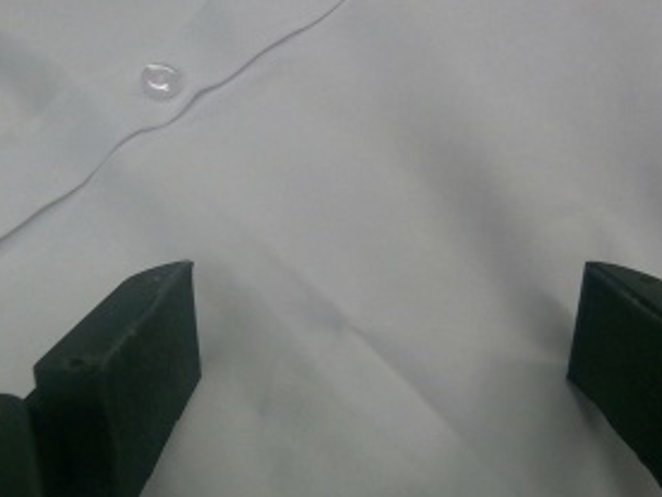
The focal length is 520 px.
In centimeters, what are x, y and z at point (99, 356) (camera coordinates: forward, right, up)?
(6.1, -2.7, -1.3)

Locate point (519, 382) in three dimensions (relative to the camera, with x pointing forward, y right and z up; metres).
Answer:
(0.094, 0.035, -0.025)

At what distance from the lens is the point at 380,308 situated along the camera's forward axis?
0.110 m

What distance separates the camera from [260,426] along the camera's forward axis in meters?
0.099

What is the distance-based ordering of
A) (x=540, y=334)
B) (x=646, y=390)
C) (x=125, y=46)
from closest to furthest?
1. (x=646, y=390)
2. (x=540, y=334)
3. (x=125, y=46)

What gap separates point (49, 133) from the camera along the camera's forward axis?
0.130 metres

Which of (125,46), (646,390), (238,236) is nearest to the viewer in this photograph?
(646,390)

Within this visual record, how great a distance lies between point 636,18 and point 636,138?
5.2 cm

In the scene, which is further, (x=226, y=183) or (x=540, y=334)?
(x=226, y=183)

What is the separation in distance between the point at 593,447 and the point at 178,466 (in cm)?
7.2

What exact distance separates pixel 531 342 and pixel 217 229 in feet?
0.226

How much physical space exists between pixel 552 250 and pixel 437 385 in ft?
0.119

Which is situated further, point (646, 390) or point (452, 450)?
point (452, 450)

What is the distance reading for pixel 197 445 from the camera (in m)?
0.095

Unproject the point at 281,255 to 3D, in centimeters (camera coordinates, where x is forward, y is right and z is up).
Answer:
(11.4, -1.1, -0.2)

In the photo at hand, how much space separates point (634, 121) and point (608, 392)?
0.290ft

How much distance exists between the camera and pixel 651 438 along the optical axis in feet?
0.237

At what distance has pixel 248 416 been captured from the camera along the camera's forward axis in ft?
0.325

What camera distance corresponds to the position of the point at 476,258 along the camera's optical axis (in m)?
0.117

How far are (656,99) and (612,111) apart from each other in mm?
13

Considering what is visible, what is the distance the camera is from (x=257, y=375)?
10.1 cm

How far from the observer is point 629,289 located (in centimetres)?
7.8

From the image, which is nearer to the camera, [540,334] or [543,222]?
[540,334]
